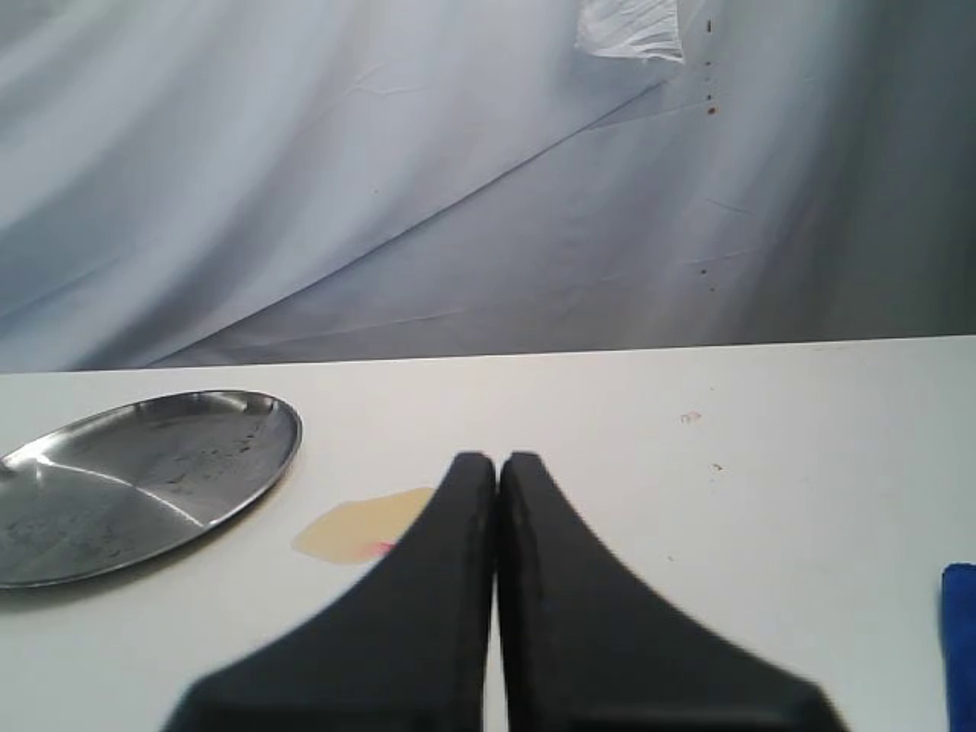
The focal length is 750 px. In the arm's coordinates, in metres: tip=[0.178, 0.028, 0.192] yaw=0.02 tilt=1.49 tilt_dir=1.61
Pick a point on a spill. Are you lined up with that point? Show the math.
Spill: pixel (362, 523)
Spot straight below the gripper: below the image
Offset right in the image ≈ -0.117 m
Offset up in the image ≈ 0.320 m
Image right, in the arm's axes = (cos(yaw), sin(yaw)) = (cos(0.02), sin(0.02)) = (1.000, 0.020)
Image up, in the arm's axes = (-sin(yaw), cos(yaw)) = (-0.020, 1.000)
Move = offset right · image right + offset up · image up = -0.117 · (1.000, 0.020) + 0.320 · (-0.020, 1.000) = (-0.123, 0.318) m
Target = tip + move = (0.178, 0.028) + (-0.123, 0.318) = (0.055, 0.346) m
Distance to move = √((-0.123)² + 0.318²) = 0.341 m
Lined up (within 0.02 m)? 0.341 ≥ 0.02, so no
